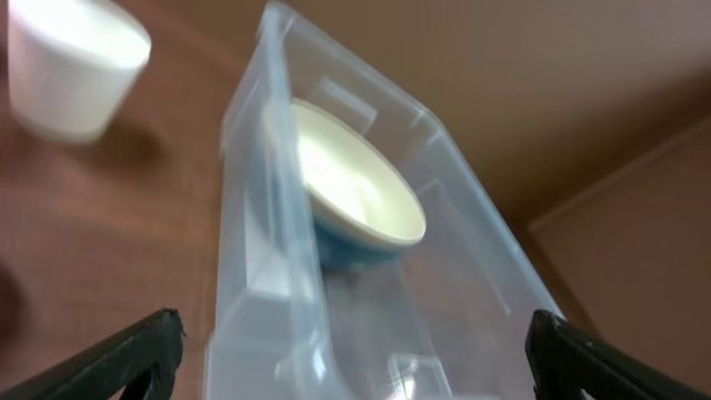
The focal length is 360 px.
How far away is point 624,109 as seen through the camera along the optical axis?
791mm

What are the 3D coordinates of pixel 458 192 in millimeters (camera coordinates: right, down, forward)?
(122, -10, 431)

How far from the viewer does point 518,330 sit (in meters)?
0.325

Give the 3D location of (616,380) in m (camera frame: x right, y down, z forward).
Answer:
(0.046, 0.032, 0.063)

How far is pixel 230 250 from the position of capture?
0.298 m

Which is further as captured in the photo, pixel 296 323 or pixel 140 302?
pixel 140 302

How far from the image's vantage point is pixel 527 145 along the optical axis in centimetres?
81.8

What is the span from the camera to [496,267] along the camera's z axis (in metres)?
0.364

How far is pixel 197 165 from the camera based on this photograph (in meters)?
0.336

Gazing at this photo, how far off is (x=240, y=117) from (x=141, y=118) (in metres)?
0.089

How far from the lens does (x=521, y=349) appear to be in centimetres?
31.7

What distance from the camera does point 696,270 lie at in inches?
28.97

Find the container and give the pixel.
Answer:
(268, 267)

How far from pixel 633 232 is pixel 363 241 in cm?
84.3

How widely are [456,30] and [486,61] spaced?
9.2 cm

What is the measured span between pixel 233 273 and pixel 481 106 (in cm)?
60.5

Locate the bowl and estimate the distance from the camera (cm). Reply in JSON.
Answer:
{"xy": [356, 189], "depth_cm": 42.9}

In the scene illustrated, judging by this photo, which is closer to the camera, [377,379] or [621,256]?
[377,379]
